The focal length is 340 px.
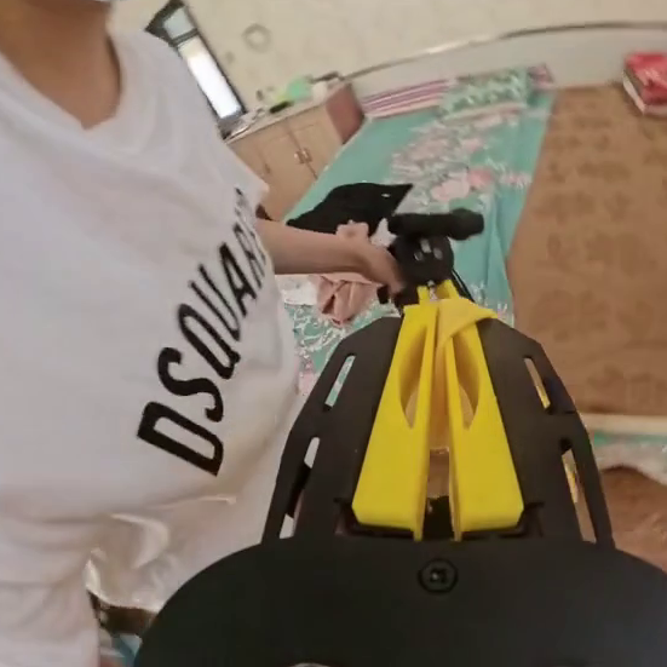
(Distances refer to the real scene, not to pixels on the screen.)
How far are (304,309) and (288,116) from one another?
6.325ft

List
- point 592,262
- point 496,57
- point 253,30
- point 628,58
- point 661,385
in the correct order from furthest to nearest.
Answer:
point 253,30 > point 496,57 > point 628,58 > point 592,262 > point 661,385

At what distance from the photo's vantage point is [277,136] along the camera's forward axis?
8.069ft

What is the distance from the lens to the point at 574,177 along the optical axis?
3.040ft

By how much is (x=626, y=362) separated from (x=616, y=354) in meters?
0.030

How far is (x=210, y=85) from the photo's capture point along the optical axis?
2.853m

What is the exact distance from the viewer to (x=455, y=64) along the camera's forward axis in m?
1.776

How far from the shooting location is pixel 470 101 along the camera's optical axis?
1.602 m

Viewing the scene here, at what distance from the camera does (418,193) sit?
1319 millimetres

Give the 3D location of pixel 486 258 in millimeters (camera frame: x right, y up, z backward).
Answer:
(439, 221, -900)

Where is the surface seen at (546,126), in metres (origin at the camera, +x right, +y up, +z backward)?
(0.982, 1.023, -1.225)

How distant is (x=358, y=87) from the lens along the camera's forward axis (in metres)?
2.264

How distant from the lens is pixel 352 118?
2331 millimetres

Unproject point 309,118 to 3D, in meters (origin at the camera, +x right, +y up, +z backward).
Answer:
(-0.256, 1.548, -2.213)

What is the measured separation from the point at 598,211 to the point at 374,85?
2.147 m

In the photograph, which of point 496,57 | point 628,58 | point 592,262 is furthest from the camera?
point 496,57

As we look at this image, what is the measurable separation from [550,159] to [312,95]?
6.505ft

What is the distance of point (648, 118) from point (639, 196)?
2.495ft

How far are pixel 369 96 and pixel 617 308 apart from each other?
8.217 feet

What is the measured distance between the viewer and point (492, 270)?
2.818ft

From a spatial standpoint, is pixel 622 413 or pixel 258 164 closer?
pixel 622 413

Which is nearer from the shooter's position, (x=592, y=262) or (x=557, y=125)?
(x=592, y=262)
